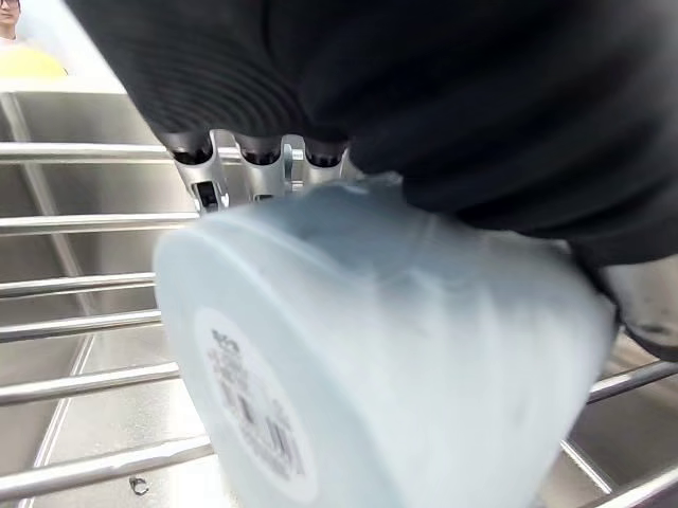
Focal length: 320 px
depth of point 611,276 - 7.4 cm.
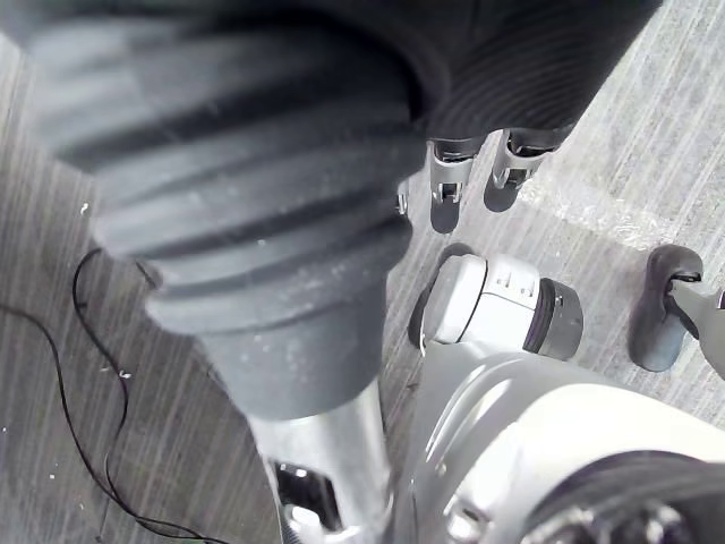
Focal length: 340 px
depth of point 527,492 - 10.8 cm.
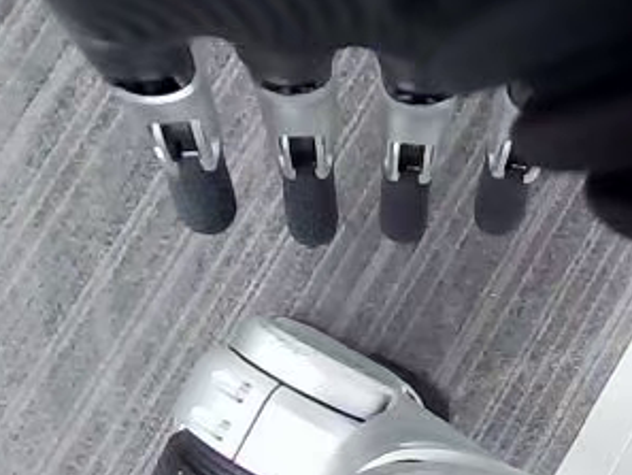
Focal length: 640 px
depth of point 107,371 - 60.6 cm.
